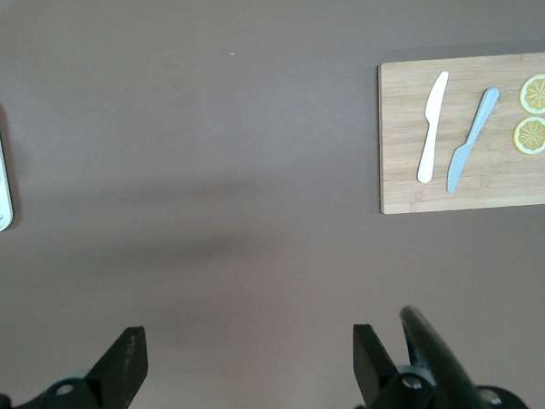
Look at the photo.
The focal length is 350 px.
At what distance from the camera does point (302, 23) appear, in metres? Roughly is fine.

0.53m

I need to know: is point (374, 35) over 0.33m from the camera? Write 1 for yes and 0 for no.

1

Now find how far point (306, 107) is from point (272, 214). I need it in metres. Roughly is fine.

0.18m

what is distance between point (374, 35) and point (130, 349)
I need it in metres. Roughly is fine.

0.55m

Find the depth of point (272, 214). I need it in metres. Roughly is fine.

0.58m

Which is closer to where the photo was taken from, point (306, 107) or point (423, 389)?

Point (423, 389)

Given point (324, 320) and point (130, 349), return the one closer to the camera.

Point (130, 349)

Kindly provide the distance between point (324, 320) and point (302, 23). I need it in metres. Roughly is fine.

0.49m

